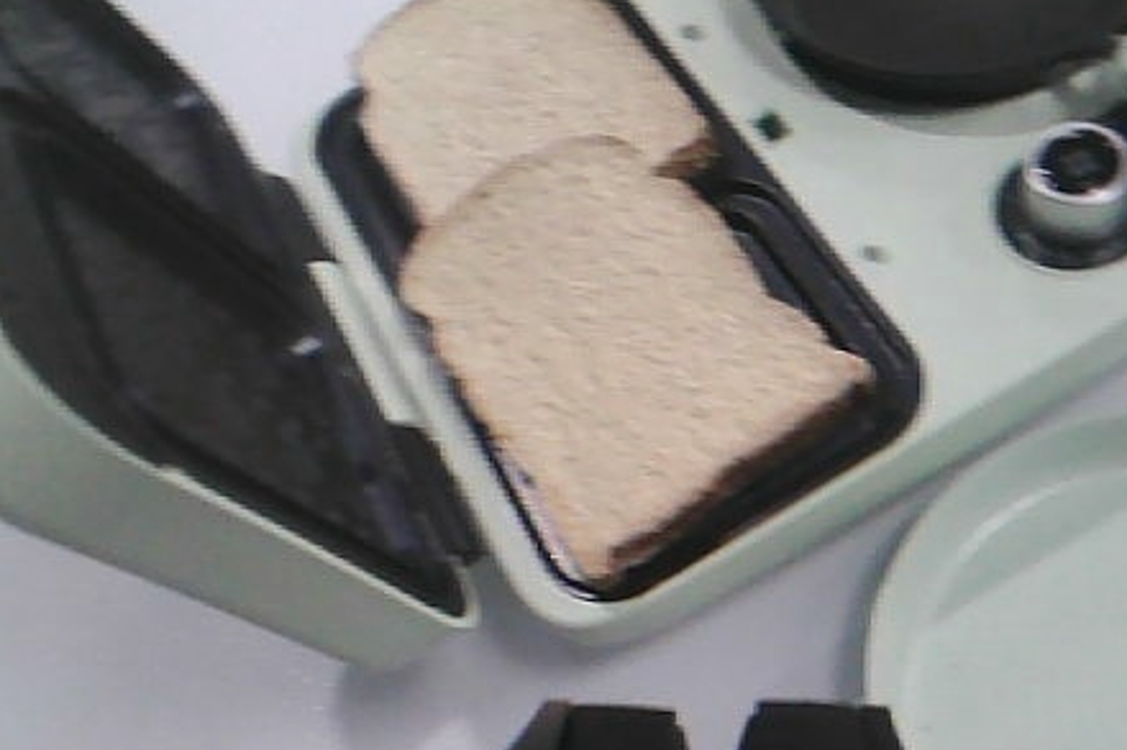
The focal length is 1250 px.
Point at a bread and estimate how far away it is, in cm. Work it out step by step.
Location: (510, 62)
Edge pixels: (363, 114), (648, 55)
Span in the image = √((648 - 363)² + (114 - 55)²) = 291 px
Actual span ≈ 11.0 cm
Distance from the camera = focal length × actual span / span in the image = 1250 × 11.0 / 291 = 47.3 cm
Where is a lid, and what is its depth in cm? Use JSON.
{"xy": [139, 257], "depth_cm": 31.5}
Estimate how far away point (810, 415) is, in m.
0.376
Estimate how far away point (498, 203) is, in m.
0.417
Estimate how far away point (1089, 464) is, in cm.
41.6
